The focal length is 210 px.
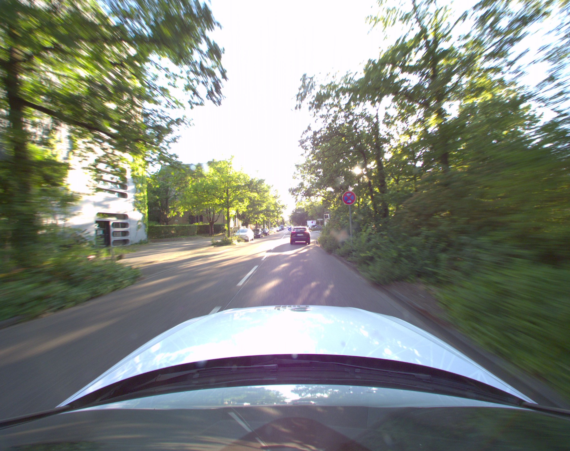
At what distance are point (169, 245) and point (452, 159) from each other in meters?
22.1

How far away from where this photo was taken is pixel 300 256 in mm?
10792

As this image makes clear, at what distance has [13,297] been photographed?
4035mm

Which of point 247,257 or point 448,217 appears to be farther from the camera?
point 247,257

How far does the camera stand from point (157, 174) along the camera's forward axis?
1054 cm

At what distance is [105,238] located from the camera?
57.8 ft

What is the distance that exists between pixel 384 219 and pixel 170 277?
9.45 meters

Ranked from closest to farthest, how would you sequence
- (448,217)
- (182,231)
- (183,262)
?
(448,217)
(183,262)
(182,231)

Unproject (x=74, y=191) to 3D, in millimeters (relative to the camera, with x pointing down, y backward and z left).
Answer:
(-822, -5497, 5524)

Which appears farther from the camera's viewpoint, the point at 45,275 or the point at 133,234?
the point at 133,234

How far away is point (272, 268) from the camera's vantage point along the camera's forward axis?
7858 mm

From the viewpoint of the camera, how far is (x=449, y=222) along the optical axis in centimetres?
480

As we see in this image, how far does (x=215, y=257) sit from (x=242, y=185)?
13.7 meters

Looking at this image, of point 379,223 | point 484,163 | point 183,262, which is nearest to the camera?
point 484,163

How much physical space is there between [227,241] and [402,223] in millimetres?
17234

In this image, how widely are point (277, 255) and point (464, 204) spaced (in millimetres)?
8434

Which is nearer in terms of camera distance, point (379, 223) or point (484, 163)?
point (484, 163)

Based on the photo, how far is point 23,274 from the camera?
16.6 feet

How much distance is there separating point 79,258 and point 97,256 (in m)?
1.29

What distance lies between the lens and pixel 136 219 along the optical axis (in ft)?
68.3

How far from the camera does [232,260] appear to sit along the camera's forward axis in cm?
1033

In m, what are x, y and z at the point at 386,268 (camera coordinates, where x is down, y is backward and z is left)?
(1.09, -5.30, -2.43)

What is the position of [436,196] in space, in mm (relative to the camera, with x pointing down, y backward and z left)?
(-741, -5816, -4023)
